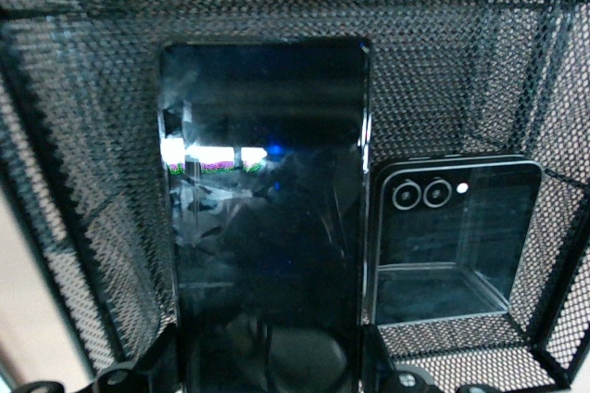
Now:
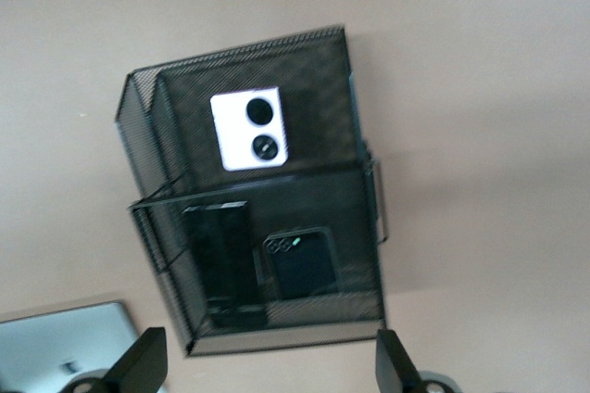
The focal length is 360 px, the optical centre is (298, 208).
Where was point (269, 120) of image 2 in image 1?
out of view
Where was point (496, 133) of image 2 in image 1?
out of view
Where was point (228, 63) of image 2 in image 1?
out of view
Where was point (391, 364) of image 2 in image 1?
on the gripper
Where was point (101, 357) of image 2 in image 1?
out of view
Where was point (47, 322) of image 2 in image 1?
out of view
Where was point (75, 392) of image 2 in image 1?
on the gripper
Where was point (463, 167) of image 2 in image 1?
out of view
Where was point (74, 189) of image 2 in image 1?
out of view
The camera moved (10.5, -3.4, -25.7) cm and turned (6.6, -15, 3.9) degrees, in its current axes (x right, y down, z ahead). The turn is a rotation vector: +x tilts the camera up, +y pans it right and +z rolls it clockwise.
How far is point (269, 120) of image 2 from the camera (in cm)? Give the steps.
Same point in image 1: out of view, so can't triangulate
Depth: about 39.9 cm
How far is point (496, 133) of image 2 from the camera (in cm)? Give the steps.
Same point in image 1: out of view, so can't triangulate
Depth: about 46.1 cm
